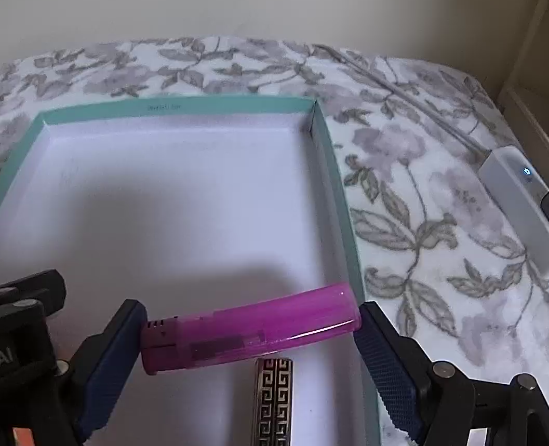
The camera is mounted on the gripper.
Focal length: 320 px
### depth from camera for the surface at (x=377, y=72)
32.3 cm

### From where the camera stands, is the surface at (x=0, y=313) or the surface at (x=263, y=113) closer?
The surface at (x=0, y=313)

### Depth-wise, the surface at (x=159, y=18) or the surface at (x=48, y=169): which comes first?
The surface at (x=48, y=169)

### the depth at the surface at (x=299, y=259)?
17.9 cm

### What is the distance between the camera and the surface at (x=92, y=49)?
33.2 cm

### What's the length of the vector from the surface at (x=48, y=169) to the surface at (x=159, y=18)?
26.8 cm

